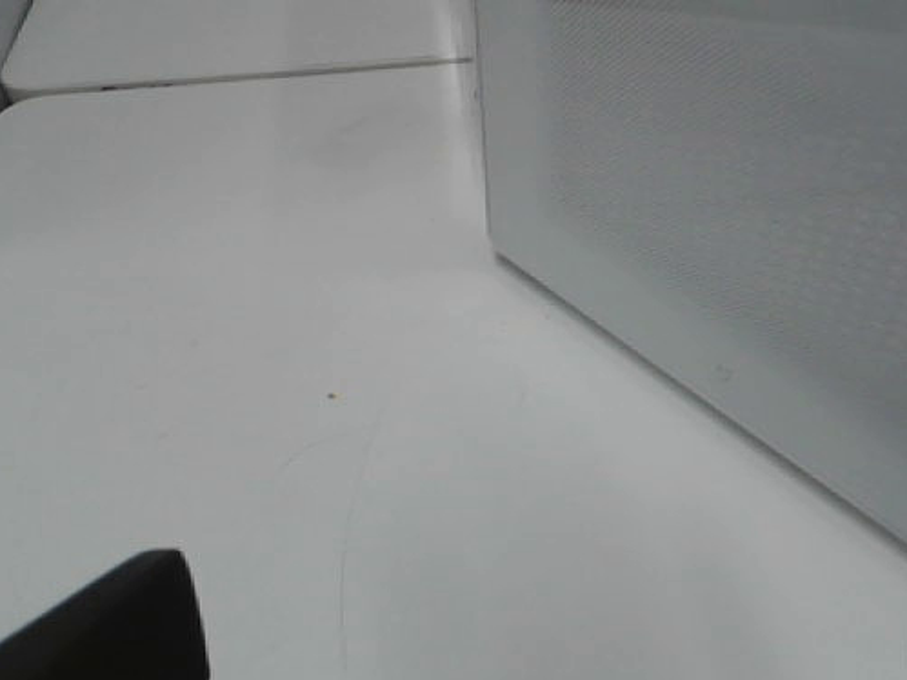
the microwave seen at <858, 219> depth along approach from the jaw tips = 21.5 centimeters
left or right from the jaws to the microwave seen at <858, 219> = right
